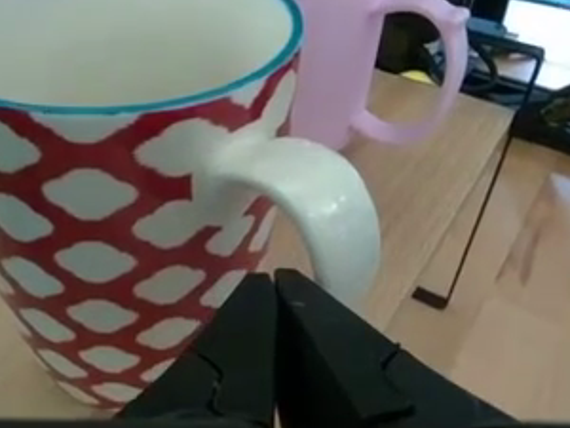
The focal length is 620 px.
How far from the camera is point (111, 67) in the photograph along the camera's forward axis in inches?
5.97

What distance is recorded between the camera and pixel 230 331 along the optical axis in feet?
0.27

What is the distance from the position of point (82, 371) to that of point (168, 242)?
0.05 meters

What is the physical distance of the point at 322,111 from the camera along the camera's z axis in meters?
0.25

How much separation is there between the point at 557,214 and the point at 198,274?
0.45 metres

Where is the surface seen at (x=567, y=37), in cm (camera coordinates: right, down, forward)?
(35.1, -22.3, 81.9)

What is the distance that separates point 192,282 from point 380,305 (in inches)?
3.90

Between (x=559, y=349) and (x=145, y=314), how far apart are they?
1.129 feet

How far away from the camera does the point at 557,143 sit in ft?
1.96

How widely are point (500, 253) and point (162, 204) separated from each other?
40.2 centimetres

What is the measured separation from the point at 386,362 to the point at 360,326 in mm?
11

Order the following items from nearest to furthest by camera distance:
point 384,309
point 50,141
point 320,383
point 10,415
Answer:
point 320,383 < point 50,141 < point 10,415 < point 384,309

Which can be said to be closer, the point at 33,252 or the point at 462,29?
the point at 33,252

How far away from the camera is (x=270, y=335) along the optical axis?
82mm

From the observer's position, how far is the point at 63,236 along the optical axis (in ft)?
0.39

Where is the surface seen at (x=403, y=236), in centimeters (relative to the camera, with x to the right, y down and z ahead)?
(4.5, 0.9, 24.6)

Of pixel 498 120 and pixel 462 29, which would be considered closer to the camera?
pixel 462 29

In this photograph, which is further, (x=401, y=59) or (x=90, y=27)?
(x=401, y=59)

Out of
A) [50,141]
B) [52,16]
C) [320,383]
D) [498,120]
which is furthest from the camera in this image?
[498,120]

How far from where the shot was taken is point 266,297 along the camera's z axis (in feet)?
0.31

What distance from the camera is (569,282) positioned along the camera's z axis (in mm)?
459

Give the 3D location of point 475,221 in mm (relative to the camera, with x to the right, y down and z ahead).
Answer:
(146, 6, 501)

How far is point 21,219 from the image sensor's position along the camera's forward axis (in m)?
0.12
